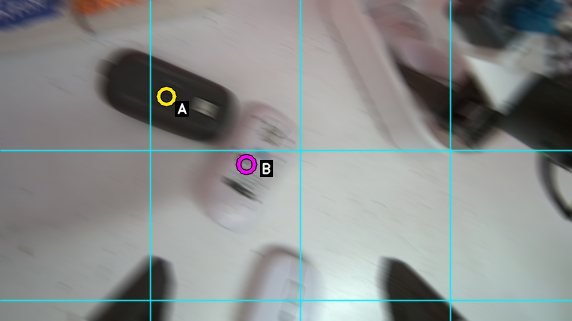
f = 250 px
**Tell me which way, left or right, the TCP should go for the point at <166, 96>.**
Left

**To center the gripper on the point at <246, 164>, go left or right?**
Left

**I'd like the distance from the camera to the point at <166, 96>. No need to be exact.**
9 inches

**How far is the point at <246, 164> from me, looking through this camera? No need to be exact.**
9 inches

